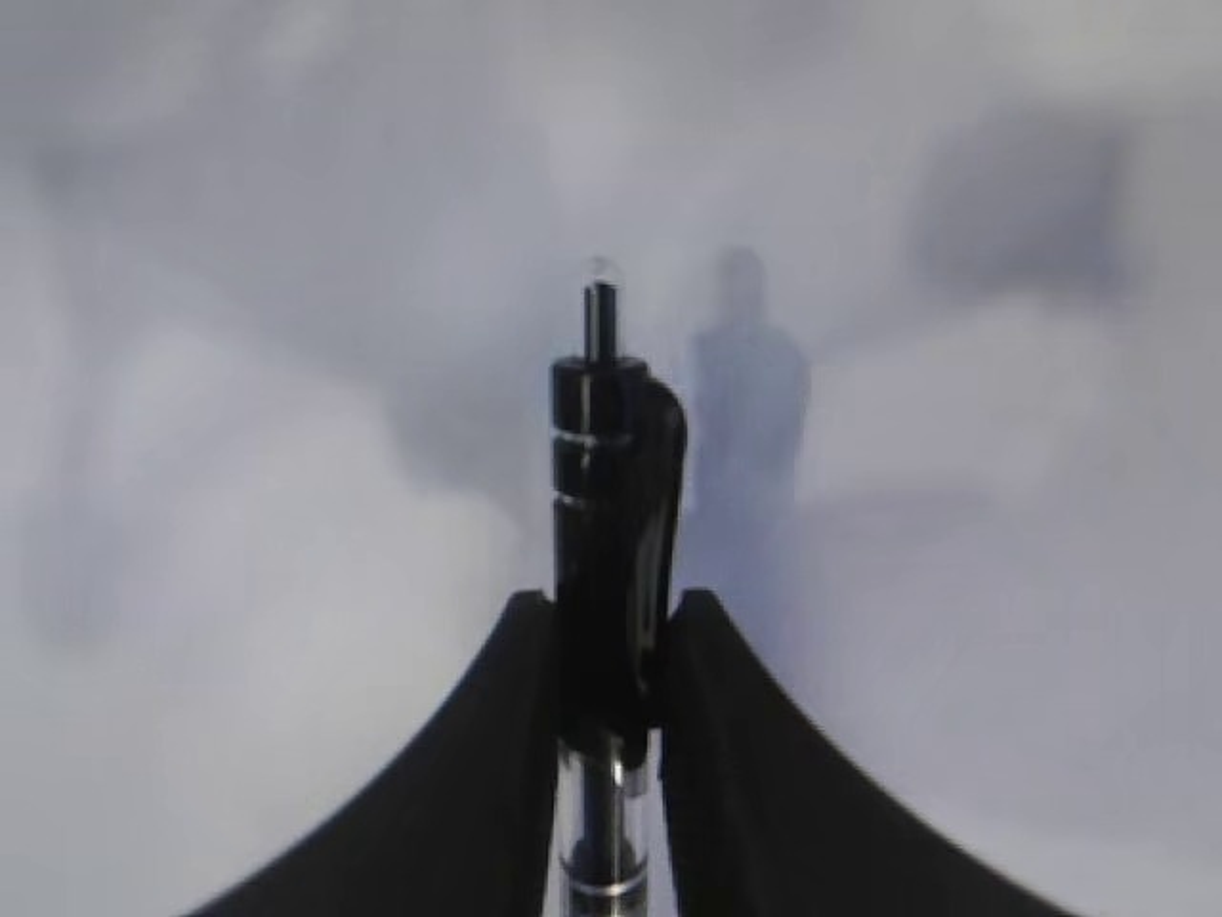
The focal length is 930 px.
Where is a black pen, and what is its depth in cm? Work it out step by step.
Pixel: (608, 480)
Edge pixels: (554, 599), (669, 596)
Apparent span = √((669 − 554)² + (599 − 596)²) = 115 px
Physical span ≈ 1.4 cm
Depth = focal length × physical span / apparent span = 930 × 1.4 / 115 = 11.3 cm
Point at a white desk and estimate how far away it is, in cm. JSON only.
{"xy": [231, 480], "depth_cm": 14.5}
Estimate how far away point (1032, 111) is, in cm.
13.4
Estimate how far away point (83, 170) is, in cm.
13.2
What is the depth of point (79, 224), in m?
0.134
